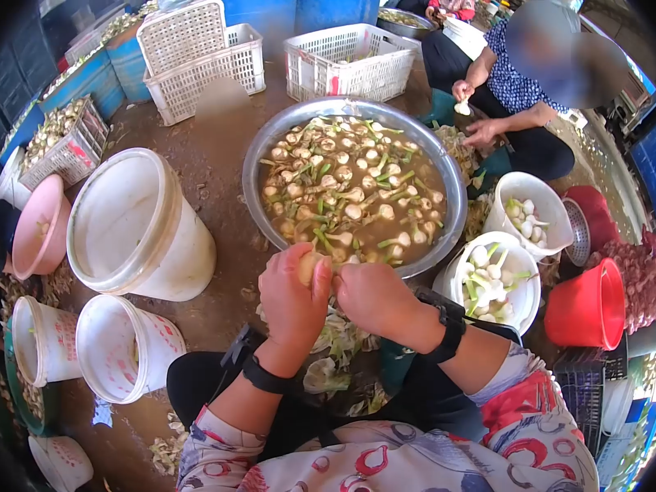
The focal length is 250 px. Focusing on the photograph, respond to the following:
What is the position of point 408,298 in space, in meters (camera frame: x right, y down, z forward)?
(0.082, 0.054, 0.248)

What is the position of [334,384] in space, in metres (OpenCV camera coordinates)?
(0.016, 0.374, 0.610)

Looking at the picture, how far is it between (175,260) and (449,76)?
107.8cm

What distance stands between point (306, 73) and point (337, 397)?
1.130m

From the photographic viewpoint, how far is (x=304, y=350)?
258 millimetres

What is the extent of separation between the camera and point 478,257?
1.935 ft

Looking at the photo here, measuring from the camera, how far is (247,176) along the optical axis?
0.647 m

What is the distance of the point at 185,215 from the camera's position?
0.498 meters

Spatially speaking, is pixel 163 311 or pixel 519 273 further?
pixel 163 311

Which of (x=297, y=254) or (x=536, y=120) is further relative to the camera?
(x=536, y=120)

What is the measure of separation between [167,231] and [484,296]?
692mm

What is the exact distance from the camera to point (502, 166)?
0.774 meters

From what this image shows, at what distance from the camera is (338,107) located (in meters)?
0.817

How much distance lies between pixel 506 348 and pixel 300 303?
24.4 cm

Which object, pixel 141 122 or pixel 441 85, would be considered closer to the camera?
pixel 441 85

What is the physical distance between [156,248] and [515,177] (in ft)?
3.108

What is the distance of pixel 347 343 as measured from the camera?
654 mm

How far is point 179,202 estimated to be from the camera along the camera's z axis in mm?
423

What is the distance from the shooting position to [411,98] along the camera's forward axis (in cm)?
107.9

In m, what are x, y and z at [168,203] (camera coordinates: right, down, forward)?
(-0.283, -0.076, 0.381)

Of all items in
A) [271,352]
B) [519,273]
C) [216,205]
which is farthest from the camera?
[216,205]

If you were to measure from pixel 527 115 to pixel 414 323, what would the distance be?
964 mm

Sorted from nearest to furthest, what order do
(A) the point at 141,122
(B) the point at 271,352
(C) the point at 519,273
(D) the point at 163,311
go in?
(B) the point at 271,352, (C) the point at 519,273, (D) the point at 163,311, (A) the point at 141,122
